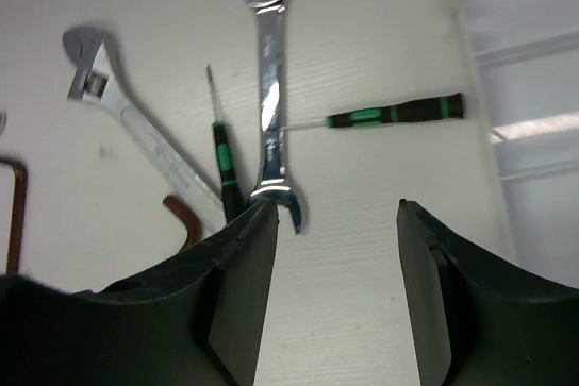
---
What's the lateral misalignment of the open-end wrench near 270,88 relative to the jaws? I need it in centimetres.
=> left by 5.1
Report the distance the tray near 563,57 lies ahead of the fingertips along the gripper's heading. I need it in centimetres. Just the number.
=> 14.8
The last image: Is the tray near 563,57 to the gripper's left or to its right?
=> right
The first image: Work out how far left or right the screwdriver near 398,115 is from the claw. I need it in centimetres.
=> right by 4.3
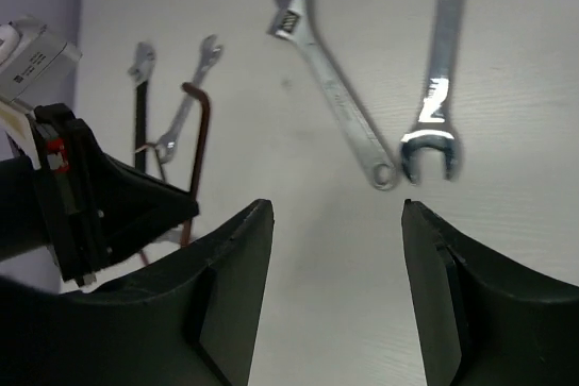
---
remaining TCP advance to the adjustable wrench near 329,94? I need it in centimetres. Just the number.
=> 20.5
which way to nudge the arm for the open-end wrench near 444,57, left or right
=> right
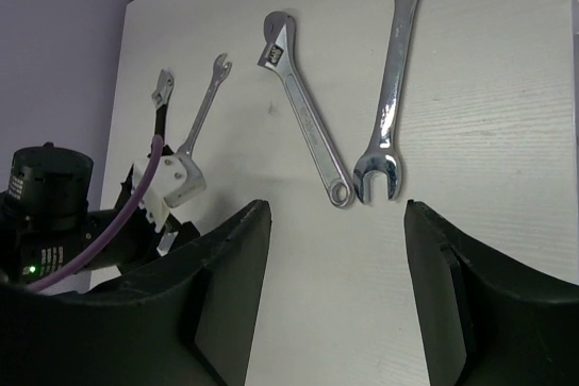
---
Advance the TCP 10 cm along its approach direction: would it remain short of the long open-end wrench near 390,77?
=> yes
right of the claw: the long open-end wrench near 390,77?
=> yes
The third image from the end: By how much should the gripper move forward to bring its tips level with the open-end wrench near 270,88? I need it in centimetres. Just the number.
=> 16.7
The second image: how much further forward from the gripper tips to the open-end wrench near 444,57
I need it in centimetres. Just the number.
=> 18.5
